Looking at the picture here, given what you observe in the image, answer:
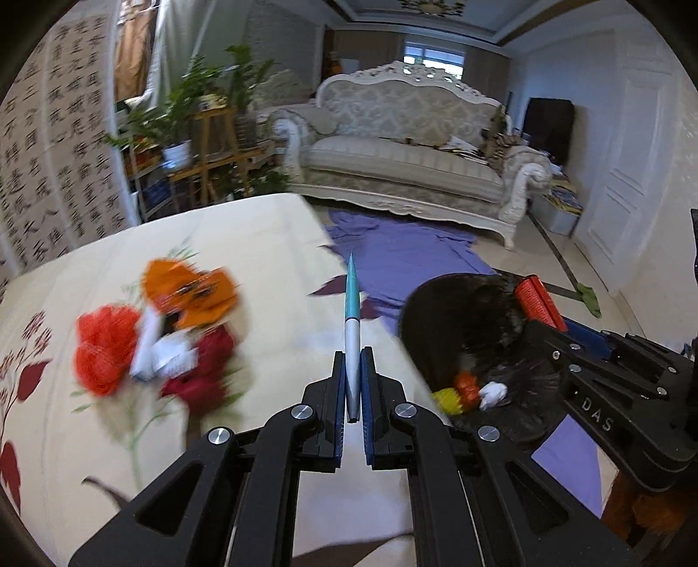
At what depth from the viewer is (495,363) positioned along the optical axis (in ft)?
1.364

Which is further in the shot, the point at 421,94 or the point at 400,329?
the point at 421,94

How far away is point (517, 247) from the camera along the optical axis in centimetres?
165.0

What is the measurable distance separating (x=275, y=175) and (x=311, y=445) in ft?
5.590

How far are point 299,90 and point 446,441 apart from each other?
4.278 meters

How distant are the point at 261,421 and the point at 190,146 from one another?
1.393m

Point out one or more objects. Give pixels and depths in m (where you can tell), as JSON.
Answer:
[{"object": "table", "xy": [271, 244], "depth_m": 0.295}, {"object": "thin teal-and-white packet", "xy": [351, 314], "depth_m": 0.137}, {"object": "red mesh", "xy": [105, 349]}, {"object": "orange wrapper", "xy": [192, 296], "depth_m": 0.185}, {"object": "bag", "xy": [458, 314], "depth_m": 0.415}, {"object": "dark red wrapper", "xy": [205, 370], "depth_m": 0.152}]

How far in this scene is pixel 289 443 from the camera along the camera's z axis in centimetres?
6.3

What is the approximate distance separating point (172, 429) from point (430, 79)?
8.259 ft

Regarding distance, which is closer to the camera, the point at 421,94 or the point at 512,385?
the point at 512,385

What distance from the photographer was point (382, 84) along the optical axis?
1.689 metres

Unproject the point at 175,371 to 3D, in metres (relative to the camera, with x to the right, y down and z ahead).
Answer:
(-0.117, 0.052, 0.143)

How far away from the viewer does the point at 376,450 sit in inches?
2.61

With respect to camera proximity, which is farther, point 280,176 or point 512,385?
point 280,176

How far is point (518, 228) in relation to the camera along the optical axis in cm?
189.9

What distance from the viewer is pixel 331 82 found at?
176.4 cm

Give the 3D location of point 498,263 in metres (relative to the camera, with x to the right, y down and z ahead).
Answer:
(0.886, -0.181, 1.452)

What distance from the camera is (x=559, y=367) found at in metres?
0.106
